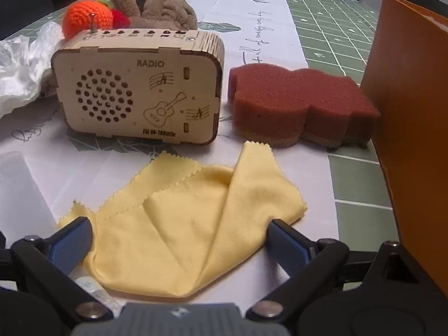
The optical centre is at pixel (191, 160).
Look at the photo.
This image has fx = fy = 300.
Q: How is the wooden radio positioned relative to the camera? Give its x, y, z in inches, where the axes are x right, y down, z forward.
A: (-0.7, -1.7, 7.2)
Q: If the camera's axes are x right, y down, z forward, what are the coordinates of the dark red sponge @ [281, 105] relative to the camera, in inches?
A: (2.7, -1.2, 7.6)
